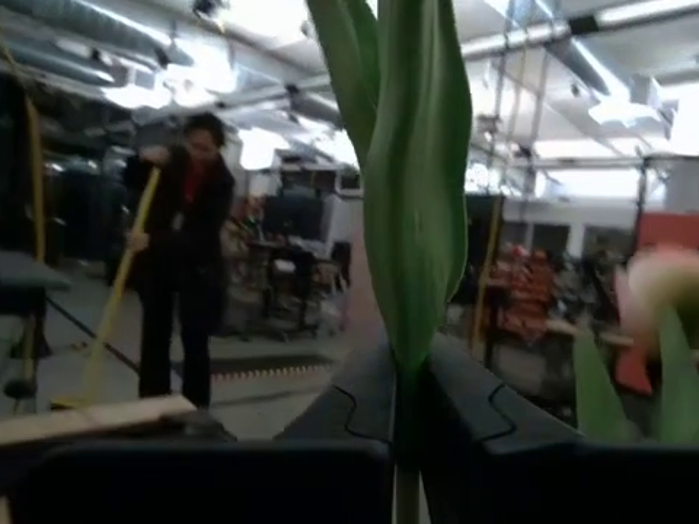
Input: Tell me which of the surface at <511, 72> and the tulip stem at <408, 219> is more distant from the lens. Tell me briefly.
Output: I think the surface at <511, 72>.
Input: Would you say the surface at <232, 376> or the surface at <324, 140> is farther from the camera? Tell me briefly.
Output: That would be the surface at <324, 140>.
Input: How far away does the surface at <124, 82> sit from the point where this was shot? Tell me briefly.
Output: 4.57 m from the camera.
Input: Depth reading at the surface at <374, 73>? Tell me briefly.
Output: 0.10 m.
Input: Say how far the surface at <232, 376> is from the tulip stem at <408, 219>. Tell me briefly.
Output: About 3.41 m.
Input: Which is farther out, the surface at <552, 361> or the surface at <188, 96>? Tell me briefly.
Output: I'd go with the surface at <188, 96>.
